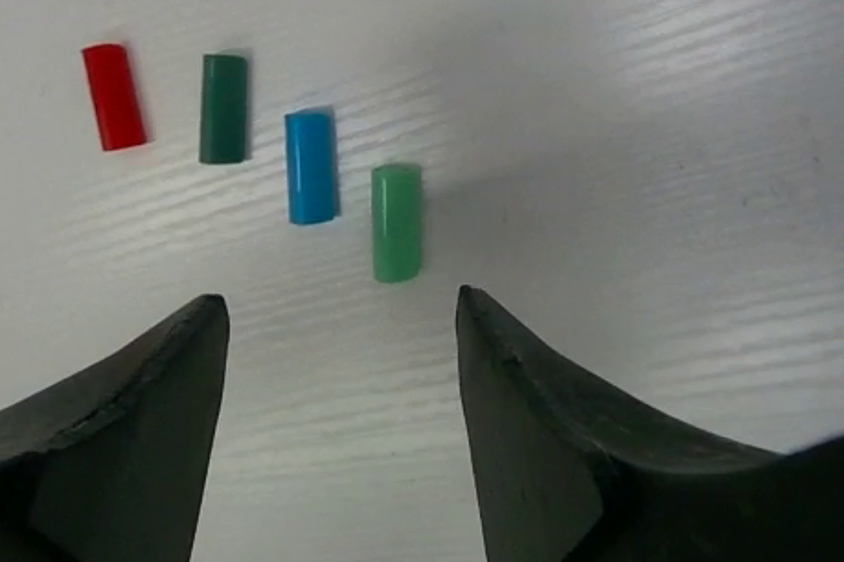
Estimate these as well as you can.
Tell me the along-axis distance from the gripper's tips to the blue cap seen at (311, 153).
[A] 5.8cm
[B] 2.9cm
A
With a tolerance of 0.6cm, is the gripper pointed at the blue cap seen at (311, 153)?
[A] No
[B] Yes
A
